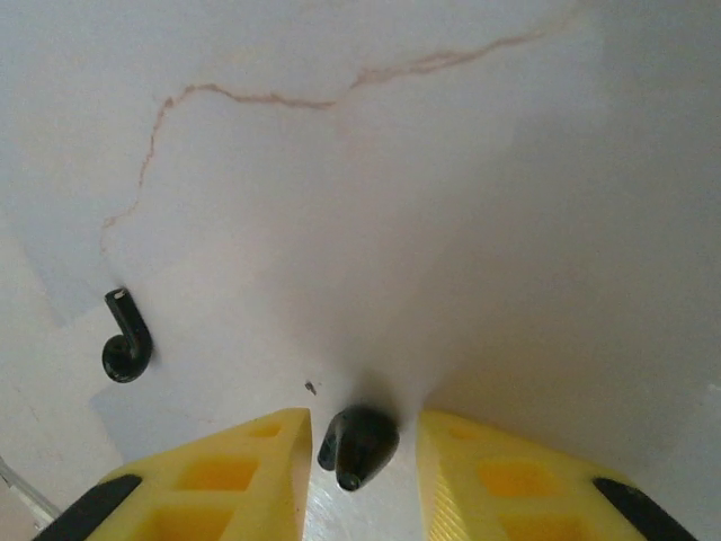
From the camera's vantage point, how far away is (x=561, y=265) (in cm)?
6.1

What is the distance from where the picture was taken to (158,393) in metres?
0.16

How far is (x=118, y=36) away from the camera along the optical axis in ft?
0.28

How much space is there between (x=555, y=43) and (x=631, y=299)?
0.03 meters

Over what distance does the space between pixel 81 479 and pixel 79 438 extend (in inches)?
3.12

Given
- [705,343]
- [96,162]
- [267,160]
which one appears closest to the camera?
[705,343]

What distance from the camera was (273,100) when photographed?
0.239 feet

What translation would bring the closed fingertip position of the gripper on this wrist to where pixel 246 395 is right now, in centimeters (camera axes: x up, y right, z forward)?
(-0.2, -3.3, 3.1)

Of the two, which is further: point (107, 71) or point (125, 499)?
point (107, 71)

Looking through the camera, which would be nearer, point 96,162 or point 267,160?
point 267,160

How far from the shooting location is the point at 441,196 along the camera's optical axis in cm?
6.6

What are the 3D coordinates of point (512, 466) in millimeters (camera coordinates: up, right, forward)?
(-31, 25, 70)

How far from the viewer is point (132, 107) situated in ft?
0.30

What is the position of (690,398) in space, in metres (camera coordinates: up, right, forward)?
(-0.018, 0.046, 0.061)

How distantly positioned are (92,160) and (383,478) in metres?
0.11

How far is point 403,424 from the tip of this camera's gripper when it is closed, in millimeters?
9

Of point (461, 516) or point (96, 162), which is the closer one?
point (461, 516)

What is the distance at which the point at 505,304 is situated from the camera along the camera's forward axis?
69 mm

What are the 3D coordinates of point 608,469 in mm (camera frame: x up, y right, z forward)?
(-31, 38, 67)

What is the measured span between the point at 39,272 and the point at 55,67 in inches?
3.66

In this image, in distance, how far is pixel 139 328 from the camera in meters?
0.14

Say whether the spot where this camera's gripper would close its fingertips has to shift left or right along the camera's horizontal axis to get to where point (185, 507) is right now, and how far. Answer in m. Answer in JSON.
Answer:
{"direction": "left", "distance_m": 0.024}

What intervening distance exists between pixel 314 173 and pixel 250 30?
2.4 centimetres

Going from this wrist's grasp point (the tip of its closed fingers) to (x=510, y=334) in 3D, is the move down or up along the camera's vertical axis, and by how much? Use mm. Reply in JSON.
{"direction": "up", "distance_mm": 24}

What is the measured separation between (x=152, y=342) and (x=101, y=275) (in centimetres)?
2.6

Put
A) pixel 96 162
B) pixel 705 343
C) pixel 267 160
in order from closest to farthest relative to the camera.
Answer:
1. pixel 705 343
2. pixel 267 160
3. pixel 96 162

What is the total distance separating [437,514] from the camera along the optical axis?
0.07 metres
